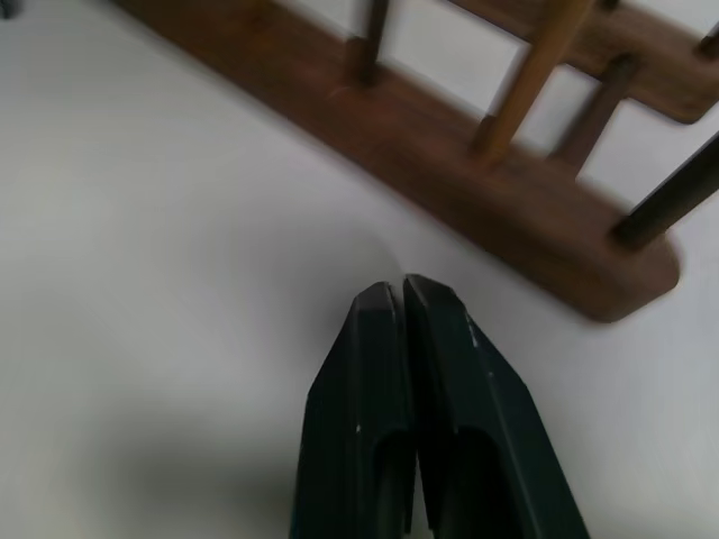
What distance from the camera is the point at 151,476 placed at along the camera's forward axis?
0.087m

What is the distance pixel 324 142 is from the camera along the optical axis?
0.425 feet

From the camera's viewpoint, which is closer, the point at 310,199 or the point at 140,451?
the point at 140,451

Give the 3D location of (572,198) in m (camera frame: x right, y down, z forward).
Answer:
(0.054, -0.017, 0.108)

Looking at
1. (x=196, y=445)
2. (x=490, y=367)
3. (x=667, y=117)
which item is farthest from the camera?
(x=667, y=117)

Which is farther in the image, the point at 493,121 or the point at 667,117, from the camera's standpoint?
the point at 667,117

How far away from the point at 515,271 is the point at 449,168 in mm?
34

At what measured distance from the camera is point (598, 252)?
103 mm

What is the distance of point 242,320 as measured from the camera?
0.343ft

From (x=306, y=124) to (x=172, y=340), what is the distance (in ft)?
0.232

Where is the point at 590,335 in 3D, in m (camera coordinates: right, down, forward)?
(0.062, 0.017, 0.114)

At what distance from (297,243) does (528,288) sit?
6.2 cm

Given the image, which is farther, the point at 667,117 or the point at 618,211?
the point at 667,117

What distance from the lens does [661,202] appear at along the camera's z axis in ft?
0.296

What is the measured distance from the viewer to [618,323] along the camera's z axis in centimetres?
11.7

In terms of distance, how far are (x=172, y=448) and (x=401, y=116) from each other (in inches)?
3.68

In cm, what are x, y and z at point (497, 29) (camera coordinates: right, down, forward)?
(5.6, -9.4, 17.3)

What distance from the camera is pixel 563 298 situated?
0.379ft

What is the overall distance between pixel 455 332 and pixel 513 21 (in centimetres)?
14.5

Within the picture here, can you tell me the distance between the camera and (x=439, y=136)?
112 mm

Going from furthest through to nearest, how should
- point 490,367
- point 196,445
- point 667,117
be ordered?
point 667,117
point 196,445
point 490,367

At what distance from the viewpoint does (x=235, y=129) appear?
13.1cm

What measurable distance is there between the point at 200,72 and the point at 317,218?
6.7 cm
